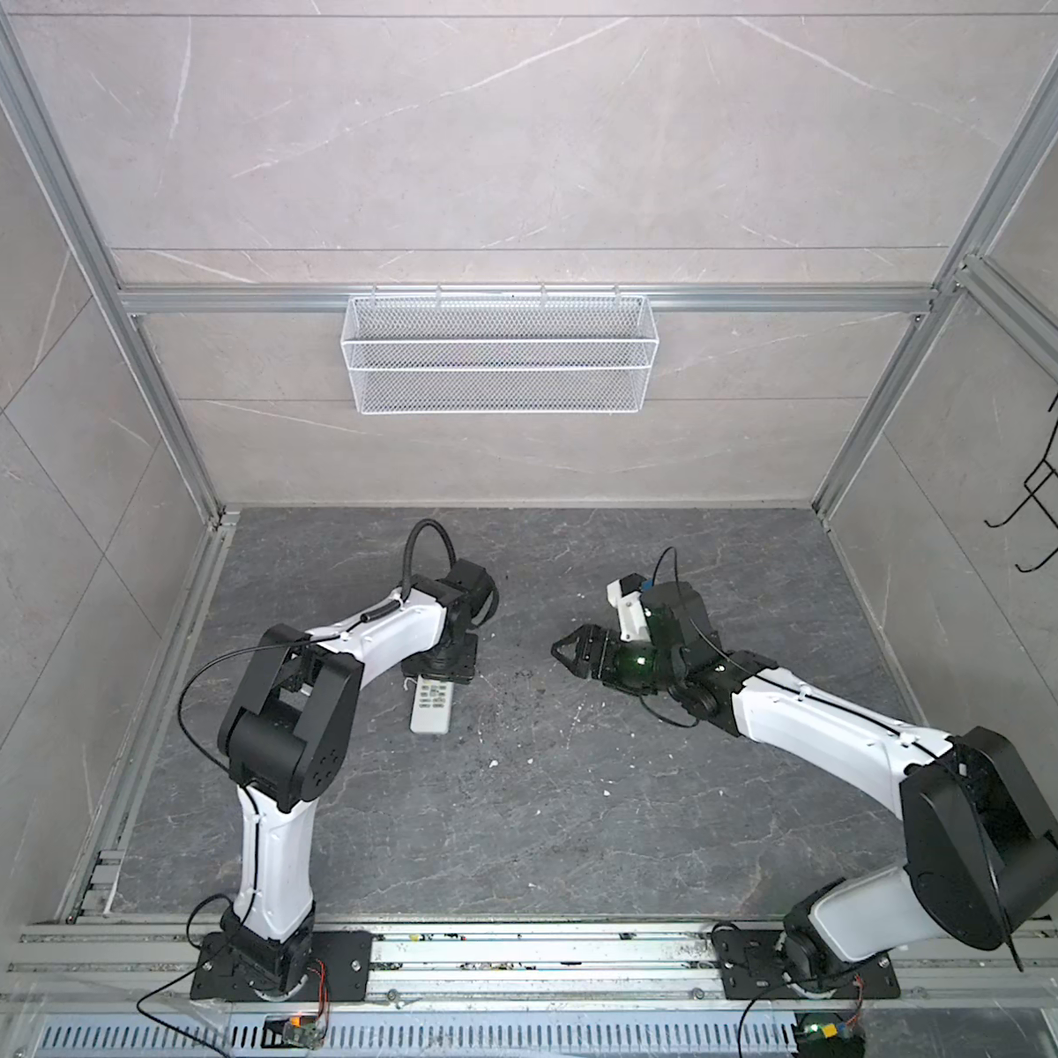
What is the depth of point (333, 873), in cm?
82.0
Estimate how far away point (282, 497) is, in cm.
125.0
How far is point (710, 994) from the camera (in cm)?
74.4
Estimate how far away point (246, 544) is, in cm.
118.2
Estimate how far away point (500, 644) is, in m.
1.044
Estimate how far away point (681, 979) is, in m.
0.745
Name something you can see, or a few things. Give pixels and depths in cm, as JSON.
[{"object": "white wire mesh basket", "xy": [407, 363], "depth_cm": 89.6}, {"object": "aluminium base rail", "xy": [555, 965], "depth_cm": 76.8}]
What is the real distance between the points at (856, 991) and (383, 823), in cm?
59.0
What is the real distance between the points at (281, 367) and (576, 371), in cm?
47.8
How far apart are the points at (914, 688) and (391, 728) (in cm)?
84.0
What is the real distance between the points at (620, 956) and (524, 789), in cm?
22.6
